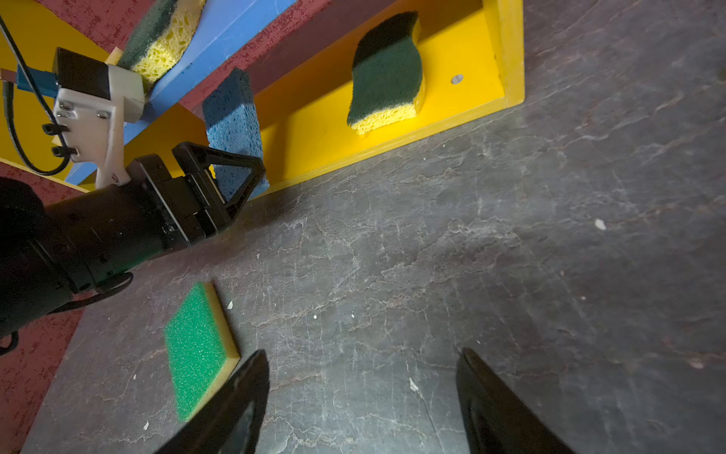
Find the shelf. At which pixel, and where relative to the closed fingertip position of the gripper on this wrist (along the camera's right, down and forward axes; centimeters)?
[314, 129], offset (-5.3, -15.3, 20.8)

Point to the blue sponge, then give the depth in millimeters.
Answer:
[231, 129], 268 millimeters

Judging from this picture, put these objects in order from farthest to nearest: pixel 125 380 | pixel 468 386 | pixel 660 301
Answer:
1. pixel 125 380
2. pixel 660 301
3. pixel 468 386

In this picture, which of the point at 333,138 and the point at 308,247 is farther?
the point at 333,138

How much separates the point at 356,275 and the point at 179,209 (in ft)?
0.456

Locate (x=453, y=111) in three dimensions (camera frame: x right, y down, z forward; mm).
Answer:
(78, -84, 207)

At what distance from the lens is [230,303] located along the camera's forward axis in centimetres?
28.9

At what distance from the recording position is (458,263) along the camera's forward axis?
174mm

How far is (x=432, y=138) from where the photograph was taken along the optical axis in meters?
0.223

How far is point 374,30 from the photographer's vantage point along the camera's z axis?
26.8 centimetres

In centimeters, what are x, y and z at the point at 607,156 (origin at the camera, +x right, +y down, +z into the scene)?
(14.8, -3.7, 15.1)

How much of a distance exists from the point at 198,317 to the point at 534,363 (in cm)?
30.1

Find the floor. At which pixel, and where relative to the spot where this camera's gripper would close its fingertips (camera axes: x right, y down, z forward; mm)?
(471,235), offset (78, -42, 81)

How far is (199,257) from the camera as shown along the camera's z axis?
0.362 m

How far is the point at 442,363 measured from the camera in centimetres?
15.7

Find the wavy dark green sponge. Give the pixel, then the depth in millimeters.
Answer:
(387, 75), 230 millimeters

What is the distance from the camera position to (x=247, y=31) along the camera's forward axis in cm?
15.7

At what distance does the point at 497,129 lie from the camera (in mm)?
194

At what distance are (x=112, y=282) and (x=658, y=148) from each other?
34.4 cm

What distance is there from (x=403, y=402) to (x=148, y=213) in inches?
8.39

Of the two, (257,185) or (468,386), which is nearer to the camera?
(468,386)

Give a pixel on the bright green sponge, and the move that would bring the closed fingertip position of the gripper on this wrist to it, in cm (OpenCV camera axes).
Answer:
[197, 350], offset (-16.2, 7.0, 16.0)
